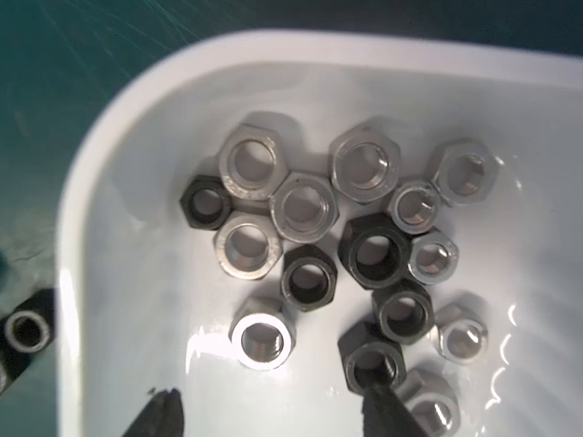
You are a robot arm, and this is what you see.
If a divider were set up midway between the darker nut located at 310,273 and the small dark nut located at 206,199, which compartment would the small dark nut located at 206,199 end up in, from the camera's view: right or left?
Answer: Left
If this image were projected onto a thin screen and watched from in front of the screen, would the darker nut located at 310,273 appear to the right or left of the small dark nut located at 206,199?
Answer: Right
